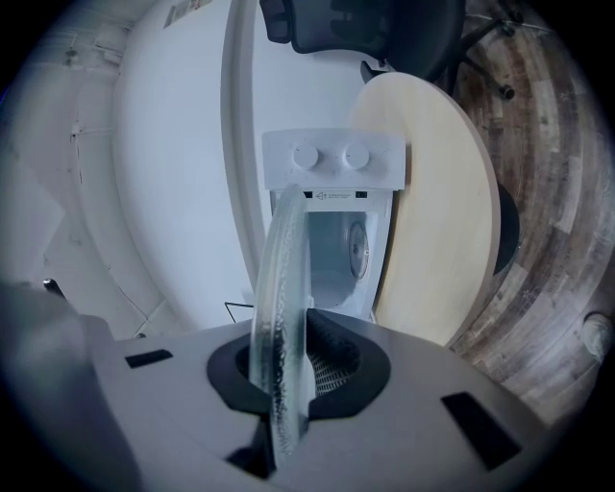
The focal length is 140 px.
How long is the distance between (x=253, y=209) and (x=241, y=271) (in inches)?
20.94

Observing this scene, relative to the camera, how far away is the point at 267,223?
3.480 feet

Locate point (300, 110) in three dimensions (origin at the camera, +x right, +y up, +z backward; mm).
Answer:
(-45, 794, -683)

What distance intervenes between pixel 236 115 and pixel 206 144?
0.271 metres

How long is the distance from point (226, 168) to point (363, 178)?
902mm

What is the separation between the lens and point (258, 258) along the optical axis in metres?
1.223

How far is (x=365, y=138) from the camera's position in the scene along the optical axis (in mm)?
181

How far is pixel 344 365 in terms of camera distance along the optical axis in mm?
65

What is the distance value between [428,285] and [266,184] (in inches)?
11.73

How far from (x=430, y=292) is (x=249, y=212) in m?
1.098

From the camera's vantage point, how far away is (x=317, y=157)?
18.6 centimetres

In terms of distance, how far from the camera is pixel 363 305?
34.0 cm

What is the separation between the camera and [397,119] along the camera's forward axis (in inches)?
7.80

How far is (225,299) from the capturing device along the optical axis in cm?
135.6

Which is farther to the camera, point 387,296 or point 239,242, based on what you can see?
point 239,242

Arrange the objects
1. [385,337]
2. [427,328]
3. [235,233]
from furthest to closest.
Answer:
[235,233], [427,328], [385,337]

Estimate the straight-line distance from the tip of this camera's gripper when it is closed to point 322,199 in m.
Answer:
0.200

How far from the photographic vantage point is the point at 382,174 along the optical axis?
0.202 meters

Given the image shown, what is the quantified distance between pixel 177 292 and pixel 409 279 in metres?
2.286

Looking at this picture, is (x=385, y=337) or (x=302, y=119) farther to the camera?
(x=302, y=119)

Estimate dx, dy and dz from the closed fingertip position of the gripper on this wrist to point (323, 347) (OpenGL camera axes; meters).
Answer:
(0.017, -0.015, 0.024)

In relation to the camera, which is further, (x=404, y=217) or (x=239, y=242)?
(x=239, y=242)

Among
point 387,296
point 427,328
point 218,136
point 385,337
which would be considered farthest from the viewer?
point 218,136

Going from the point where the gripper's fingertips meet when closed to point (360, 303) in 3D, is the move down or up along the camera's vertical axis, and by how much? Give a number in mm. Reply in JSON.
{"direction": "down", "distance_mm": 105}

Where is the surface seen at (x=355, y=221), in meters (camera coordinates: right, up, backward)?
(0.142, 0.065, -0.421)

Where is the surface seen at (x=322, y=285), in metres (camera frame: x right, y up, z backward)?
(0.054, -0.157, -0.521)

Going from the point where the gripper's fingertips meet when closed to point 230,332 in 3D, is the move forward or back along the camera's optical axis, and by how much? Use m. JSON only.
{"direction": "back", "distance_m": 0.039}
